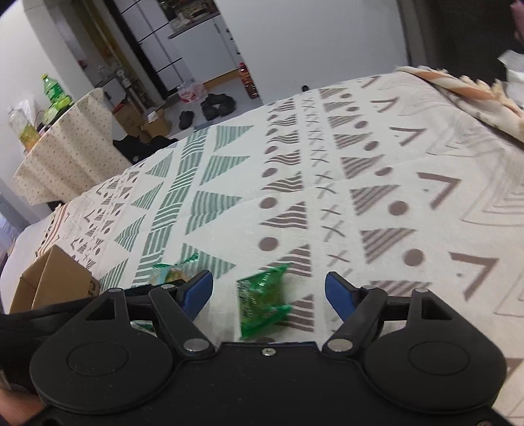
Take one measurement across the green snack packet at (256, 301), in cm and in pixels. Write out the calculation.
Physical size ≈ 3.2 cm
Edges: (239, 303), (283, 300)
Size in the image = √((283 − 239)² + (303 − 300)²) = 44 px
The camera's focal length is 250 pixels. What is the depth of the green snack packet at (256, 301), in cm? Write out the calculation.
Depth = focal length × physical size ÷ size in the image = 250 × 3.2 ÷ 44 = 18.2 cm
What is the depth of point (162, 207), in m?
0.35
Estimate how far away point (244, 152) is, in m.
0.34
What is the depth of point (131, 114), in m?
1.74
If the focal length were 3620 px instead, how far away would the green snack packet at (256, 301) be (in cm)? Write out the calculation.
Depth = focal length × physical size ÷ size in the image = 3620 × 3.2 ÷ 44 = 263.3 cm
